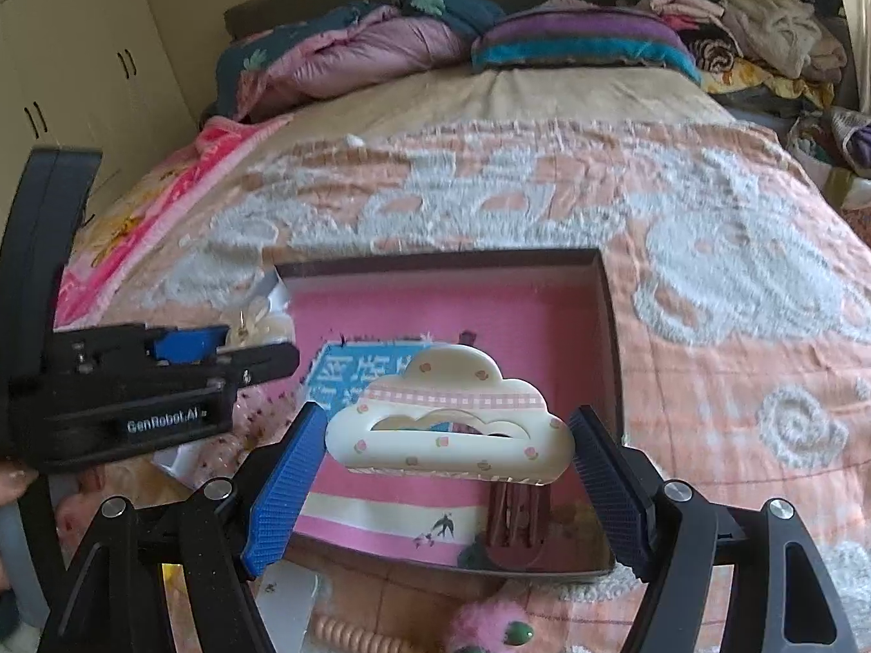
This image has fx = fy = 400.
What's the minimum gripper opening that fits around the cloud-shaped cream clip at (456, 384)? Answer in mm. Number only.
38
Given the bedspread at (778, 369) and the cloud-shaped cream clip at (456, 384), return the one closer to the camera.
cloud-shaped cream clip
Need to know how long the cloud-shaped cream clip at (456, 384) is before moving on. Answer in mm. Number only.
61
